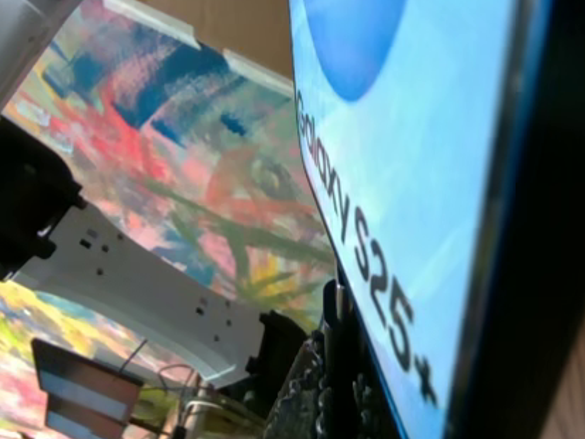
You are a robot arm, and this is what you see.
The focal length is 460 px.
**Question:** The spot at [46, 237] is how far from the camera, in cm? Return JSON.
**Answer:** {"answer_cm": 33.6}

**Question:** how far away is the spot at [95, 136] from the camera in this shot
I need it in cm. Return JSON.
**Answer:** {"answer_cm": 109.4}

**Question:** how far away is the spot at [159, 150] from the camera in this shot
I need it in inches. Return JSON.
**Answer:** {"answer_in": 42.9}

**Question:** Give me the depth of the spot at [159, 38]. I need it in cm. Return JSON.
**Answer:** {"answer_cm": 87.6}

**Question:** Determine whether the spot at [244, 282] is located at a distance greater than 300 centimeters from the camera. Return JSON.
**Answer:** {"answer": false}

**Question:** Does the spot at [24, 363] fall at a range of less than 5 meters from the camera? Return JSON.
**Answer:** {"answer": true}

